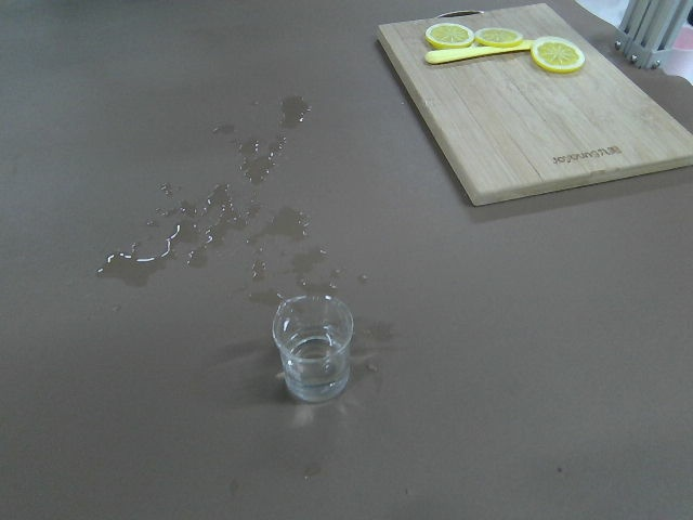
depth reading for the spot at pixel (469, 39) = 0.600 metres
the spot at pixel (535, 79) depth = 0.557 metres
distance from camera to the spot at pixel (564, 243) = 0.426 metres
distance between the spot at pixel (633, 98) and the spot at pixel (469, 39) = 0.196 metres
Euclidean distance the spot at pixel (564, 243) to the spot at pixel (5, 174) = 0.533 metres
